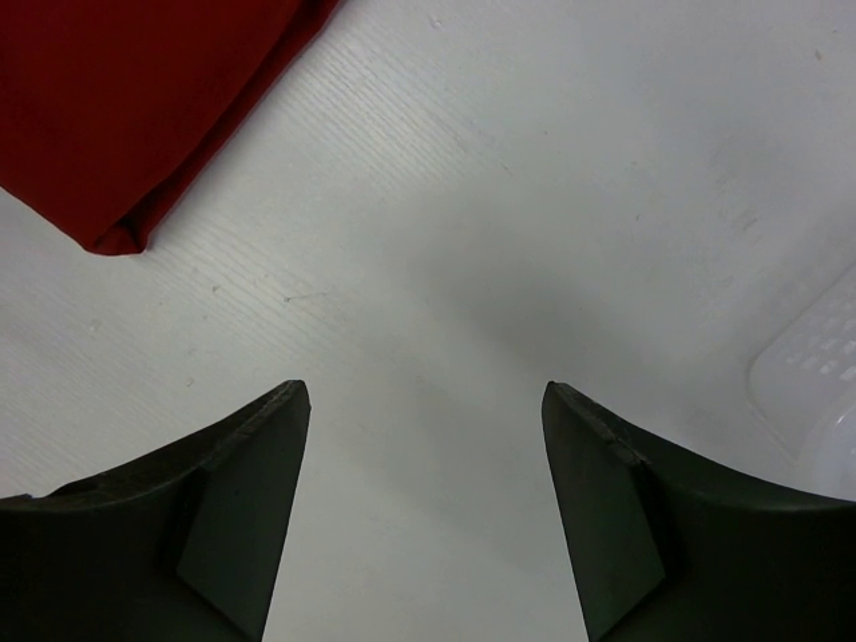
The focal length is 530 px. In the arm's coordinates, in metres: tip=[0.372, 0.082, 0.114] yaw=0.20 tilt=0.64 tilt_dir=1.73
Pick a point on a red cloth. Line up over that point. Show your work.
Red cloth: pixel (126, 92)
Going straight down, the gripper lands at: (420, 312)
Offset right in the picture ≈ -0.126 m
Offset up in the picture ≈ 0.101 m
Picture right, in the arm's axes = (cos(yaw), sin(yaw)) = (cos(0.20), sin(0.20)) = (0.980, 0.199)
Picture up, in the arm's axes = (-sin(yaw), cos(yaw)) = (-0.199, 0.980)
Move = offset right · picture right + offset up · picture up = -0.126 · (0.980, 0.199) + 0.101 · (-0.199, 0.980) = (-0.144, 0.074) m
Goal = tip + move = (0.372, 0.082) + (-0.144, 0.074) = (0.228, 0.156) m
Length of the move = √((-0.144)² + 0.074²) = 0.162 m
Lined up to begin with (within 0.02 m)? 0.162 ≥ 0.02, so no
